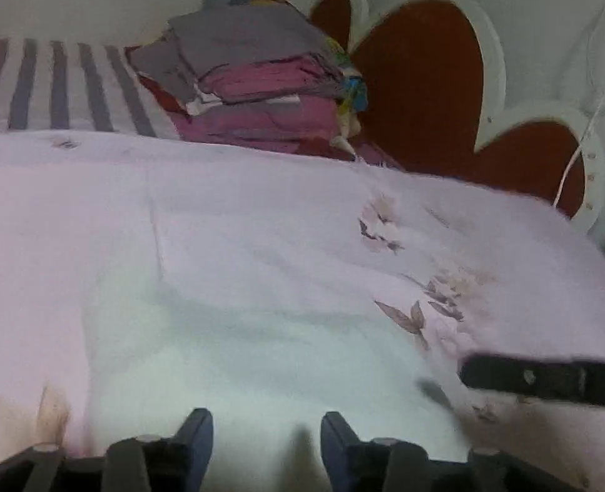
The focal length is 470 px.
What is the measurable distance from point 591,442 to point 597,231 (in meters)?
0.828

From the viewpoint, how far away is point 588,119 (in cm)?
99.2

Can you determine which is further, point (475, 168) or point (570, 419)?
point (475, 168)

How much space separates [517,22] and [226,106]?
910 millimetres

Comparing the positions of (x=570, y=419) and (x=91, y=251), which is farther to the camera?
(x=570, y=419)

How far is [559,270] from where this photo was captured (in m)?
0.650

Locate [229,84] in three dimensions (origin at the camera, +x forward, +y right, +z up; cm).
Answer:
(127.0, -20.1, 46.8)

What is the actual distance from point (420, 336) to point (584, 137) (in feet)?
3.073

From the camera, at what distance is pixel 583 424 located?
0.371m

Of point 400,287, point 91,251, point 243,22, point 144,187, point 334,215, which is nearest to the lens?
point 91,251

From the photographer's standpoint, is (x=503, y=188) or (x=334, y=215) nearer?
(x=334, y=215)

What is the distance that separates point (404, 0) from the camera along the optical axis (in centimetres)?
145.3

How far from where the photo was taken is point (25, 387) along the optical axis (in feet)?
0.622

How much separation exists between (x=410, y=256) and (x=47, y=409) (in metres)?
0.369

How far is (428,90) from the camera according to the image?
4.548 ft

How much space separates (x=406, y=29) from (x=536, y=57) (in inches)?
18.64

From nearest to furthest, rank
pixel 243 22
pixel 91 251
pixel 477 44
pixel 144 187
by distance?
1. pixel 91 251
2. pixel 144 187
3. pixel 477 44
4. pixel 243 22

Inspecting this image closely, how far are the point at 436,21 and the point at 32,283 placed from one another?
146.4cm

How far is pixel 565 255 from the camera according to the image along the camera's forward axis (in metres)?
0.726

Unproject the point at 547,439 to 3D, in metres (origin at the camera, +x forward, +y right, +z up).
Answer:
(0.333, 0.214, -0.156)

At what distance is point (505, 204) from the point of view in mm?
771

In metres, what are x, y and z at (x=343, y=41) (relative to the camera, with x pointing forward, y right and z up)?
(1.707, 0.168, 0.810)

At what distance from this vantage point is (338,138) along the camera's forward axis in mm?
1385
